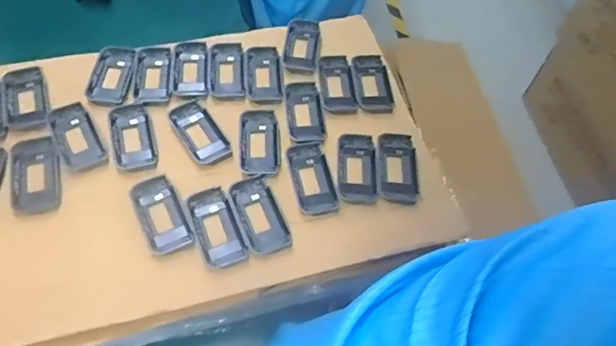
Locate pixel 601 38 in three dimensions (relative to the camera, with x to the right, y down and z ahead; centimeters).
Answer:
(73.5, -33.8, 118.3)

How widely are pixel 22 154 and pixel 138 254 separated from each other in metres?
0.151

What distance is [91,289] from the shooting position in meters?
0.377

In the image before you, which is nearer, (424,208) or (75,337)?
(75,337)

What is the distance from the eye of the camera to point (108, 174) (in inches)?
16.97

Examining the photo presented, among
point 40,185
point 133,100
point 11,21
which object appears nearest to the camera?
point 40,185

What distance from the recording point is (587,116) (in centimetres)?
125.5

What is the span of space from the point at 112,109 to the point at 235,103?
0.119m

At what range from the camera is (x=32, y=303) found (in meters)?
0.368

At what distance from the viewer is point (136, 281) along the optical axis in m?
0.384

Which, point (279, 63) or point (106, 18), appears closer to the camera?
point (279, 63)

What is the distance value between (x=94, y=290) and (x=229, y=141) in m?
0.177

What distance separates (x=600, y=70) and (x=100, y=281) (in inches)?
50.51

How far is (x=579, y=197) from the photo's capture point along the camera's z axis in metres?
1.266

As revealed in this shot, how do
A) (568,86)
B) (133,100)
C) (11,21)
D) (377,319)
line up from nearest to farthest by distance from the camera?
(377,319), (133,100), (11,21), (568,86)

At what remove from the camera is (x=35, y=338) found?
354 millimetres

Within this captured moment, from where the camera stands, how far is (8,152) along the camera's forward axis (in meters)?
0.431

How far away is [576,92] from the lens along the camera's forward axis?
1290 mm

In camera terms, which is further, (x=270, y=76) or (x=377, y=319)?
(x=270, y=76)

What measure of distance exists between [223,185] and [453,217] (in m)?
0.214

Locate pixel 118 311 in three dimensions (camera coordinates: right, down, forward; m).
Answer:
(-0.149, 0.109, 0.371)

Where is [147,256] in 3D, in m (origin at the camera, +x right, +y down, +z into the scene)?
(-0.134, 0.070, 0.394)

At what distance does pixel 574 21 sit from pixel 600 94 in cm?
21.1
